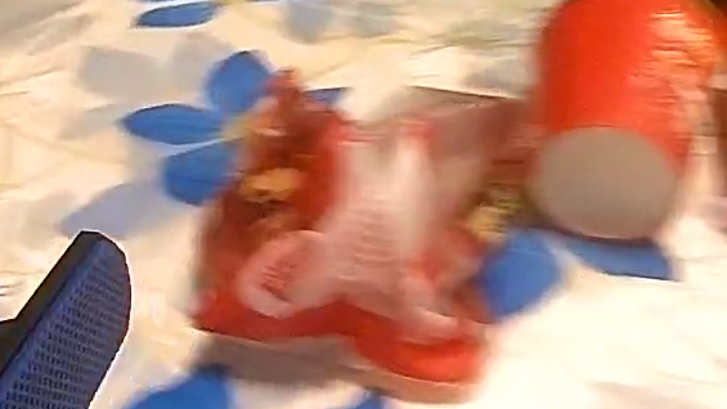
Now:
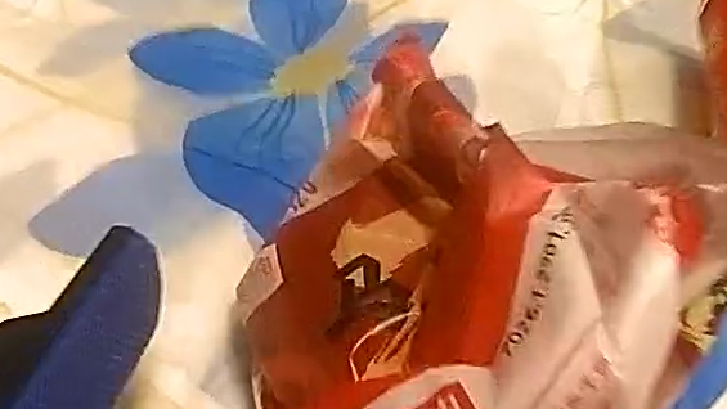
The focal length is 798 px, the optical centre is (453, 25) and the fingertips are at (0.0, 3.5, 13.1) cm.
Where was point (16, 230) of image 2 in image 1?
[47, 230]
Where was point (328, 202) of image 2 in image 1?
[244, 172]
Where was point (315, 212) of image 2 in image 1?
[238, 178]
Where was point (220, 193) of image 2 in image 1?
[186, 196]
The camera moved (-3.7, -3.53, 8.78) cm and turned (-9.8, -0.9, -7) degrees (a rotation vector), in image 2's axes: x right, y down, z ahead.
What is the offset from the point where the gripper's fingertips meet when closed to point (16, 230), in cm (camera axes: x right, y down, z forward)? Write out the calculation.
Same point in image 1: (47, 230)
Lens distortion: large, but it has little effect on this depth
Without the rotation = (47, 230) rotated by (9.8, 0.9, 7) degrees = (59, 40)
Disparity in y = 40 − 230 = -190 px
Pixels from centre = 40 − 25 = 15 px
Depth = (focal length × move down − pixels from centre × move ahead) ÷ disparity = (798 × (-3.53) − 15 × 8.78) ÷ (-190) = (-2816.94 − 131.7) ÷ (-190) = -2948.64 ÷ (-190) = 15.5 cm
Right of the camera ≈ -9.8 cm
Down from the camera ≈ 4.6 cm
From the fingertips = (right, down, depth) − fingertips = (-9.8, 4.6, 15.5) − (0.0, 3.5, 13.1) = (-9.8, 1.1, 2.4) cm
Is that point where the fingertips would close? no
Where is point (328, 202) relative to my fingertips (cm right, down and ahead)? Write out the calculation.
Same point in image 1: (244, 172)
Lens distortion: small
Without the rotation = (244, 172) rotated by (9.8, 0.9, 7) degrees = (252, 9)
Disparity in y = 9 − 202 = -193 px
Pixels from centre = 9 − 25 = -16 px
Depth = (focal length × move down − pixels from centre × move ahead) ÷ disparity = (798 × (-3.53) − (-16) × 8.78) ÷ (-193) = (-2816.94 − (-140.48)) ÷ (-193) = -2676.46 ÷ (-193) = 13.9 cm
Right of the camera = (x − centre x) × depth ÷ focal length = (328 − 453) × 13.9 ÷ 798 = -2.2 cm
Down from the camera = (y − centre y) × depth ÷ focal length = (202 − 25) × 13.9 ÷ 798 = 3.1 cm
From the fingertips = (right, down, depth) − fingertips = (-2.2, 3.1, 13.9) − (0.0, 3.5, 13.1) = (-2.2, -0.4, 0.8) cm
Is that point where the fingertips would close? maybe
